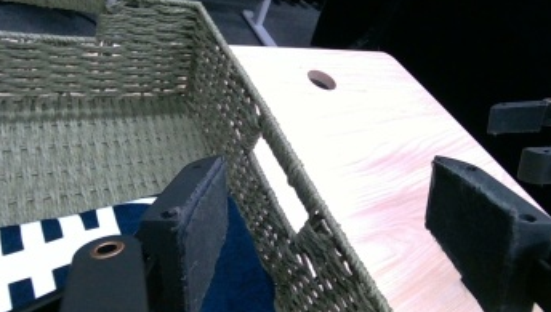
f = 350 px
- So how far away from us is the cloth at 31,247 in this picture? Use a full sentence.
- The photo places the cloth at 31,247 at a depth of 20.3 cm.
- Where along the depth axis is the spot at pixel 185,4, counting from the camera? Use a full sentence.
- The scene depth at the spot at pixel 185,4 is 32.5 cm.
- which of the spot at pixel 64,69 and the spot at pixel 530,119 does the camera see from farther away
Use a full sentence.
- Between the spot at pixel 530,119 and the spot at pixel 64,69, the one that lies farther from the camera is the spot at pixel 64,69.
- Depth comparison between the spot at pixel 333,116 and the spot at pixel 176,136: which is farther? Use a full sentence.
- Ranking the spot at pixel 333,116 and the spot at pixel 176,136 by depth, the farther comes out as the spot at pixel 333,116.
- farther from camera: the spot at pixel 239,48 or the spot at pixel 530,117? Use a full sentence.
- From the camera's viewpoint, the farther of the spot at pixel 239,48 and the spot at pixel 530,117 is the spot at pixel 239,48.
